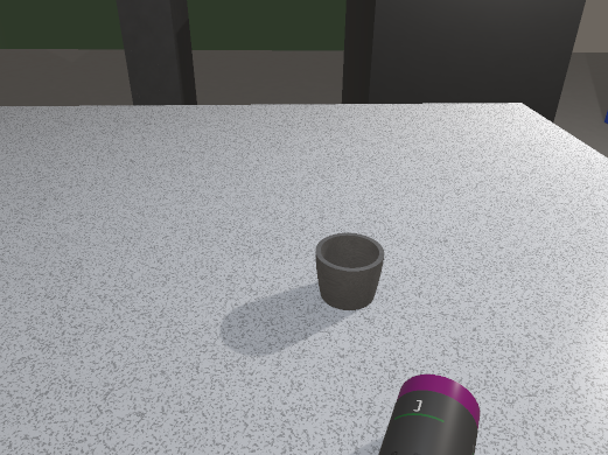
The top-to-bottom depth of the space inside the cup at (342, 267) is 5 cm.
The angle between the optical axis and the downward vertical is 59°.
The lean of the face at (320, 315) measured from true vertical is 90°.
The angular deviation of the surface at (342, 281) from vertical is 5°.
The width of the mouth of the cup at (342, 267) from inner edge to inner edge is 6 cm.
